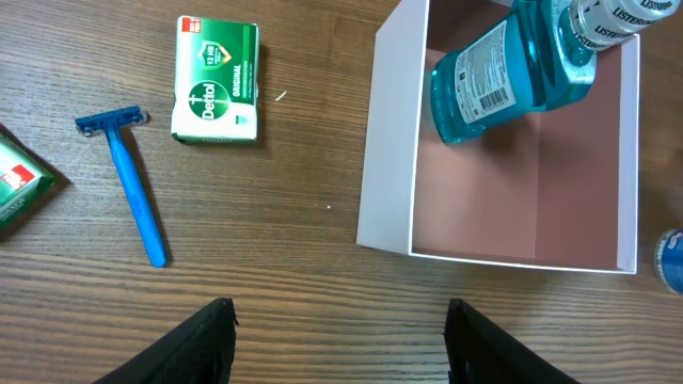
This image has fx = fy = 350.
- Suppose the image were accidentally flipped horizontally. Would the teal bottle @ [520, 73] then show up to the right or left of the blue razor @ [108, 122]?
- Left
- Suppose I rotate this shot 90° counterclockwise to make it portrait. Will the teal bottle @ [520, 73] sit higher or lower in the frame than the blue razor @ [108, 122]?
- Higher
